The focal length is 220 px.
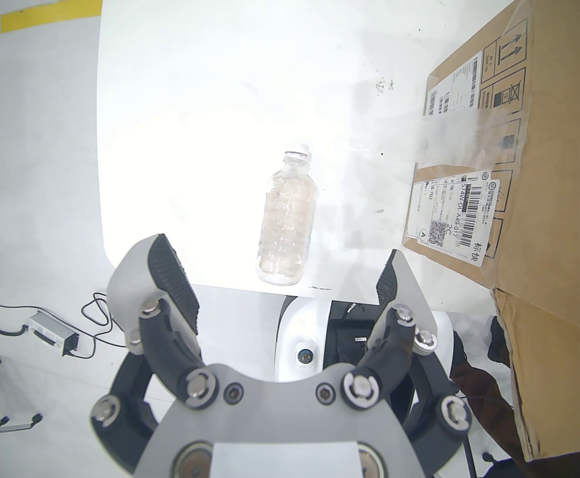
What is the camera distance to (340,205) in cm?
31.5

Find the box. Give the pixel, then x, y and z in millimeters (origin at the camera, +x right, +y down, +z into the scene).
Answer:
(480, 150), at (173, -79, 176)

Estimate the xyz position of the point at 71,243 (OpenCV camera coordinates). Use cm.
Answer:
(-104.5, 1.4, 101.4)

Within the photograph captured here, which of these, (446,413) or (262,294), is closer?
(446,413)

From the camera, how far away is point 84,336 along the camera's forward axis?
3.667 ft

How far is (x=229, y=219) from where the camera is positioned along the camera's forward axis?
327mm

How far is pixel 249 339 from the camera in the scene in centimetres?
107.2

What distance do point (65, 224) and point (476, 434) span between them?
2587 mm

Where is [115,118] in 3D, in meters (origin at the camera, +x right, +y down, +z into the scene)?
(-0.247, -0.182, 0.304)

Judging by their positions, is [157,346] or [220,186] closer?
[157,346]

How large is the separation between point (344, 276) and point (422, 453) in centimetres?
28.7

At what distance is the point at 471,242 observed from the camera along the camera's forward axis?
18.7cm

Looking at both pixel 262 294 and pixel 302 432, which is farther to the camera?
pixel 262 294

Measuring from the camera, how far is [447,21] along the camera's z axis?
0.25 meters

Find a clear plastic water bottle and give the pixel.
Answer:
(286, 226)

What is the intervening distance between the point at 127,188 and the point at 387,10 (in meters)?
0.44

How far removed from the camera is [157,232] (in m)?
0.34

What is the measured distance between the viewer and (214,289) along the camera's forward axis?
1036 mm

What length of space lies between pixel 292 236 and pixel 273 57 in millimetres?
240
